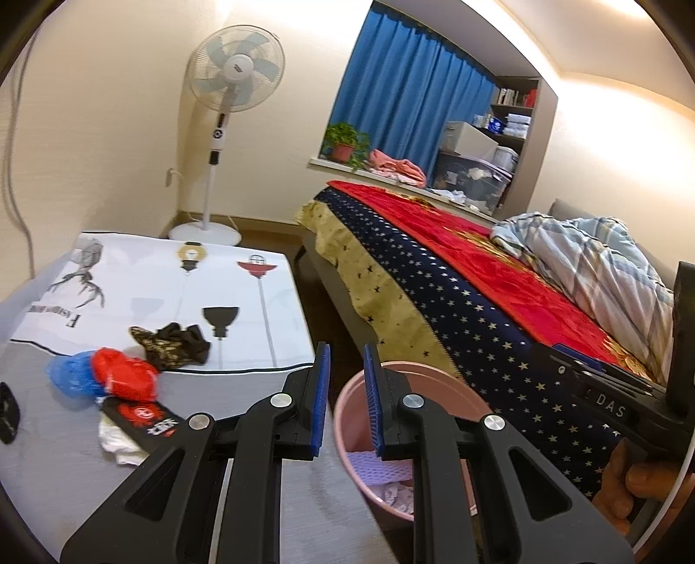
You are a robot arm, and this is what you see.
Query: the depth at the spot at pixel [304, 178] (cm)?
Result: The spot at pixel [304, 178] sits about 150.8 cm away.
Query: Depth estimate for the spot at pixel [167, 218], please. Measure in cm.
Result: I'd estimate 111.2 cm.
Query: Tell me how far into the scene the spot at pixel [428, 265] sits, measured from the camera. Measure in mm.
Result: 495 mm.
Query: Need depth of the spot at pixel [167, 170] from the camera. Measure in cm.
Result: Looks like 93.3 cm.
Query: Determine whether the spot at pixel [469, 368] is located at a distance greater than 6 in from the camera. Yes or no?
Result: Yes.
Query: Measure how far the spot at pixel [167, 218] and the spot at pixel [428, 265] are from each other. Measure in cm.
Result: Straight line: 127.1 cm.
